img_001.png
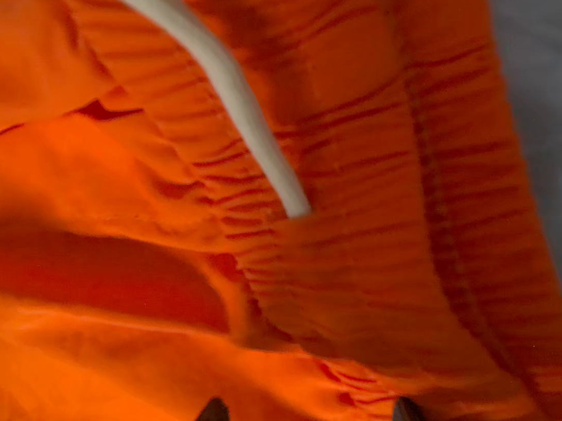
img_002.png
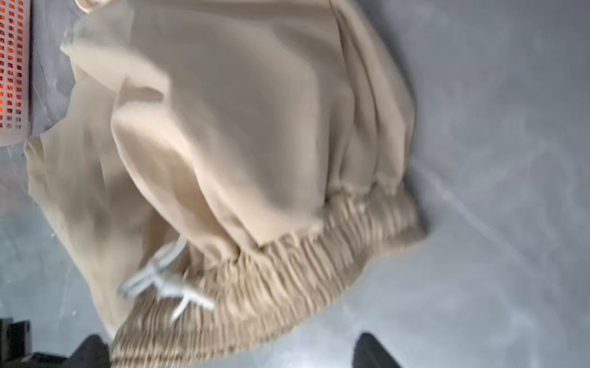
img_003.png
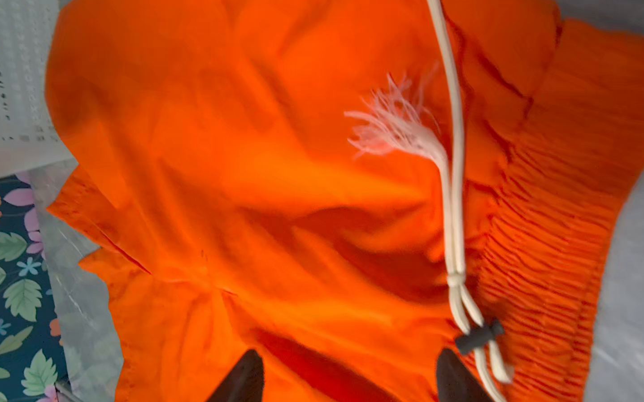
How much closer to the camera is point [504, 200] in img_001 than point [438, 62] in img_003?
0.084 metres

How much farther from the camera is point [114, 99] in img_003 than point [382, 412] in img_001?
0.195 metres

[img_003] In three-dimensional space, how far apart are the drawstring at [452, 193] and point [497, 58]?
About 0.060 metres

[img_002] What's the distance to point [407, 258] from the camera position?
About 0.233 metres

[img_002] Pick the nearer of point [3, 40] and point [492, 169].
Point [492, 169]

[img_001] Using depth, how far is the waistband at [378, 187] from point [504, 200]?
About 0.023 metres

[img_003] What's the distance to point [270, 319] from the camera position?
About 0.240 metres

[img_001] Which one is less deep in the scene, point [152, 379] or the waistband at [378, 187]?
The waistband at [378, 187]

